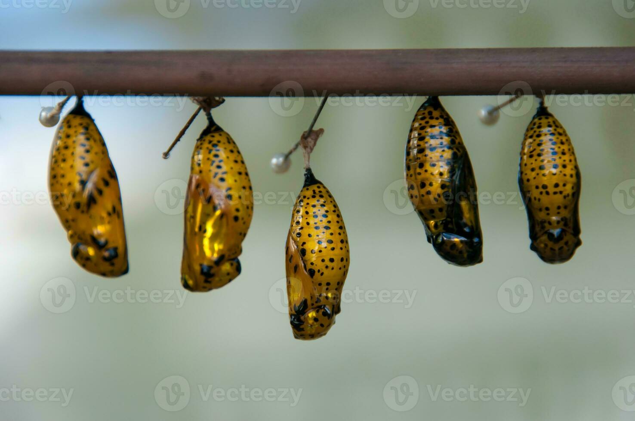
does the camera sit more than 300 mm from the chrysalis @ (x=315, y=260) no
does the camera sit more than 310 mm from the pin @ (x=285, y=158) no
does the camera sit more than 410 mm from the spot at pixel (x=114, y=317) no
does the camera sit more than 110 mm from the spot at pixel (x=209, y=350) yes
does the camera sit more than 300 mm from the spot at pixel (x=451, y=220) no
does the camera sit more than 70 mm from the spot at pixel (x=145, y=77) yes
